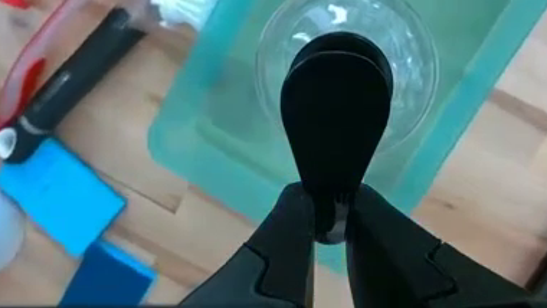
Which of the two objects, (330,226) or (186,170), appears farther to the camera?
(186,170)

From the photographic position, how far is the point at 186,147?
0.404 m

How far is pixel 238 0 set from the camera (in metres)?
0.363

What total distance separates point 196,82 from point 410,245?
337 millimetres

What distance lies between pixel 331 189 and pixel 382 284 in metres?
0.028

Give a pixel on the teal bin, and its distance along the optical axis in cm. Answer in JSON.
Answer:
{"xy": [226, 130], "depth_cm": 39.5}

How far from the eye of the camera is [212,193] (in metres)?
0.407

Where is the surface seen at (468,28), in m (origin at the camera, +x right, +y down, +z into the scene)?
(0.149, -0.096, 0.346)

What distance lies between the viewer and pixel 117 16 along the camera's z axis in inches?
14.61

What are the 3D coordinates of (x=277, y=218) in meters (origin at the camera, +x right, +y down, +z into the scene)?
(0.001, 0.011, 0.086)

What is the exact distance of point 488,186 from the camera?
0.365 meters

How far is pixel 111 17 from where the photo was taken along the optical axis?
0.372 meters

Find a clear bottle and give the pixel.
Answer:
(337, 52)

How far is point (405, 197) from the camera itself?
1.240ft

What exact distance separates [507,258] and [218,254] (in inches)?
9.48

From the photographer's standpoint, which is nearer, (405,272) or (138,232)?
(405,272)

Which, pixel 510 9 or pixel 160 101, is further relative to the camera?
pixel 160 101

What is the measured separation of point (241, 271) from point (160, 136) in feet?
1.157

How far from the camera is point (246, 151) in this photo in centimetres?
39.5
